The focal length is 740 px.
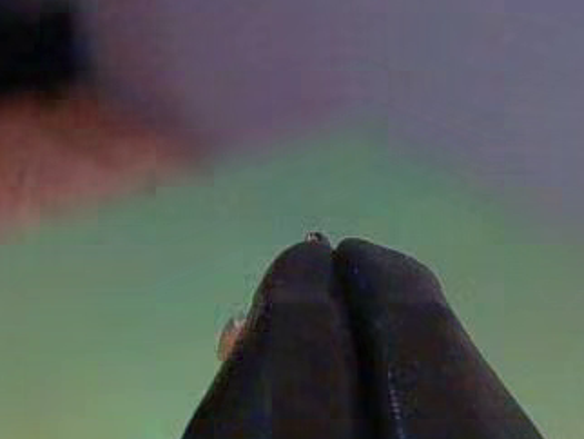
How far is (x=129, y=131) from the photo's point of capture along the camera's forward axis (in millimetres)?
784

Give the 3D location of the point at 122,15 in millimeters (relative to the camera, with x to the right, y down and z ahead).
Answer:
(-187, -225, 808)

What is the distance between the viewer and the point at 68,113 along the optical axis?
797mm

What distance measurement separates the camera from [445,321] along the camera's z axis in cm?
7.4

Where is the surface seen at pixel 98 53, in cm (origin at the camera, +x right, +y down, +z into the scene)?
(-22.6, -19.4, 85.8)

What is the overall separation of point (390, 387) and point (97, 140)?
741 millimetres

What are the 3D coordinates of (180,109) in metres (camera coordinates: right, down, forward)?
(-0.122, -0.119, 0.803)

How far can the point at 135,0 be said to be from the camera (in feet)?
2.584

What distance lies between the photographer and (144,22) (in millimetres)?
791

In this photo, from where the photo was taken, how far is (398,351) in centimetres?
6.9

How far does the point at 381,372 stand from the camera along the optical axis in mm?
67

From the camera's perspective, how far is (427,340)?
70 millimetres

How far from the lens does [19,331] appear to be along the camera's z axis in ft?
1.165
